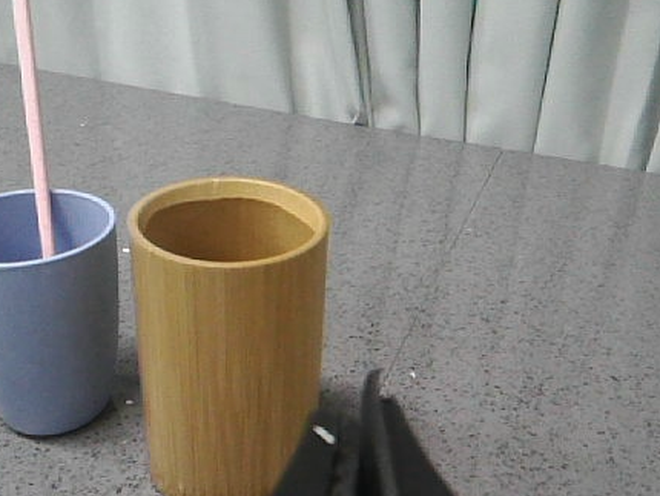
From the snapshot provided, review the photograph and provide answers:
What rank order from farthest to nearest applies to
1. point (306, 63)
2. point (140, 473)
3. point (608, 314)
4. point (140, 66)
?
point (140, 66), point (306, 63), point (608, 314), point (140, 473)

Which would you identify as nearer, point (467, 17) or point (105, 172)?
point (105, 172)

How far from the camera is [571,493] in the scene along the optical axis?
1.177ft

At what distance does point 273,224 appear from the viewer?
1.139 ft

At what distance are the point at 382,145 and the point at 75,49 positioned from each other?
40.5cm

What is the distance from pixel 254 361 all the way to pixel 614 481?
7.66 inches

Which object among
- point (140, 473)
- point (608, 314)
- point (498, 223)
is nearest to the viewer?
point (140, 473)

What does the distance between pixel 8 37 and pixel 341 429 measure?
37.88 inches

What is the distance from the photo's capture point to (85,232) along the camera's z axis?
1.256 feet

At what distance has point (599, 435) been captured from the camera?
1.300 feet

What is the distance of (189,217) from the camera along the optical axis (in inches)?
13.53

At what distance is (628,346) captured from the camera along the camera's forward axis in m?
0.470

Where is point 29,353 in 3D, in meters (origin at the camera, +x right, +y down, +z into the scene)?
(-0.135, 0.048, 0.343)

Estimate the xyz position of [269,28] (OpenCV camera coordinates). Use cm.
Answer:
(-6.5, -23.5, 81.7)

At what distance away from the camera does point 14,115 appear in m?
0.796

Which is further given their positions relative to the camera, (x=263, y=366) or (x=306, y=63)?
(x=306, y=63)

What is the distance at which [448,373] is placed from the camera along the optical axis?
43.7cm

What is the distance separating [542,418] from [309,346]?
0.524 feet

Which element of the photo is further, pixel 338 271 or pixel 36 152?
pixel 338 271

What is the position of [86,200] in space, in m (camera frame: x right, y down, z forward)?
(-0.121, -0.024, 0.379)

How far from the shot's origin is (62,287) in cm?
33.3

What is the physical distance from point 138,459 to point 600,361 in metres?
0.272

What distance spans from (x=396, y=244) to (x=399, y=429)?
0.480m
